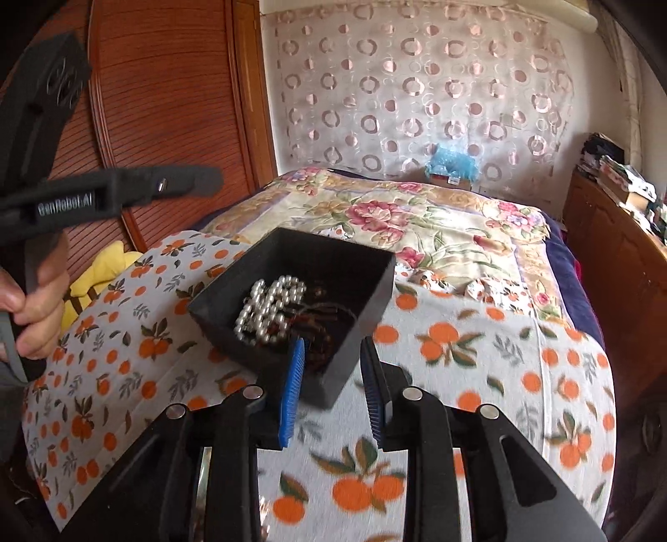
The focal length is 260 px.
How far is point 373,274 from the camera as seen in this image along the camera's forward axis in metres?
0.220

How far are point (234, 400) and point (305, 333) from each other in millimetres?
130

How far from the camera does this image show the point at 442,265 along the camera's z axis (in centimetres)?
71.4

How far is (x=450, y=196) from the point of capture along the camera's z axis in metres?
1.062

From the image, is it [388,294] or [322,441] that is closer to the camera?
[322,441]

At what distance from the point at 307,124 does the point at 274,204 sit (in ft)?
4.037

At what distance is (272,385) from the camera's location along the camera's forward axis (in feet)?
0.267

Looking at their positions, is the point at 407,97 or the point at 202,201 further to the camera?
the point at 407,97

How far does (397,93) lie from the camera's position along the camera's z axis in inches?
55.63

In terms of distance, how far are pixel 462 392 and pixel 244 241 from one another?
32.08 inches

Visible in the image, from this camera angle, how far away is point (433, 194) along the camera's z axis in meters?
1.092

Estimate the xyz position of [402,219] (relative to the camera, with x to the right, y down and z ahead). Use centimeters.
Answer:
(27.3, -23.6, 94.9)

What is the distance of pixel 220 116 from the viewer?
914 mm

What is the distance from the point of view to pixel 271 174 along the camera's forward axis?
2142 millimetres

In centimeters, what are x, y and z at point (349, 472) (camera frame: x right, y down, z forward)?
(1.1, 12.4, 13.3)

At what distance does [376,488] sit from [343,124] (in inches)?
82.19

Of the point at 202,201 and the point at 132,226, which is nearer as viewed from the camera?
the point at 132,226
